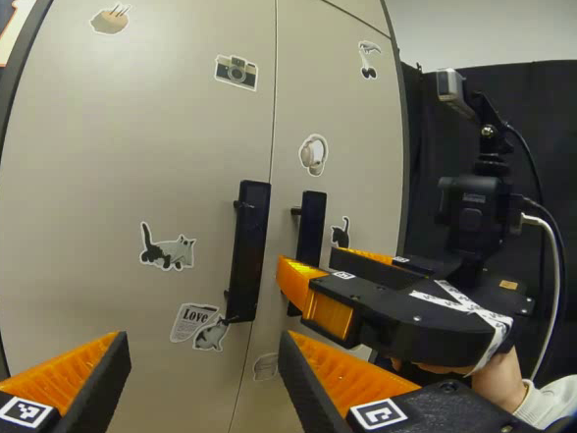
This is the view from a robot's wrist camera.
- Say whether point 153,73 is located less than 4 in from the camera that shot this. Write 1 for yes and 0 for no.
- 0
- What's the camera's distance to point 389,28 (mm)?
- ~464 mm.
